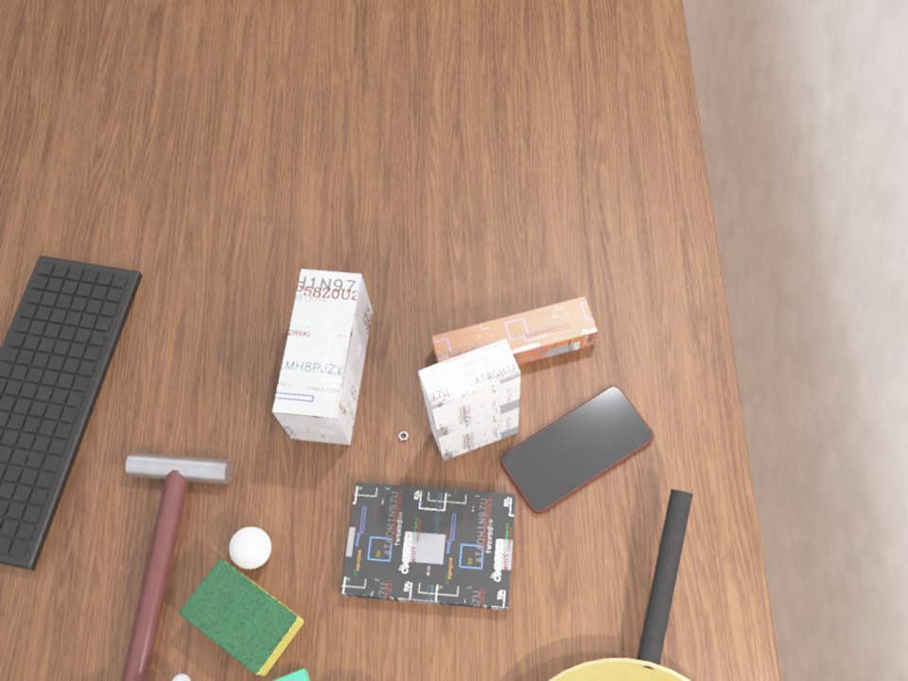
Has the keyboard located at (53, 390) got more than 0.51 m of space between it and the camera? Answer yes or no.
Answer: Yes
Checking: how far is the ball located at (250, 548) from my camera right now?
Answer: 0.956 m
In terms of distance from the camera, does the sponge located at (241, 618) exceed point (271, 306)? Answer yes or no.
Answer: No
From the camera, how far is the book located at (429, 546)?
Answer: 0.972 m
Depth of point (871, 224) from the viewer?
Answer: 1.111 m
Depth estimate for point (637, 243), please.
Answer: 1.118 m
which one closer to camera, point (62, 273) or point (659, 677)?
Answer: Point (659, 677)
Work out how far point (435, 501) is from the camera's viewpoint.
Answer: 0.990 m
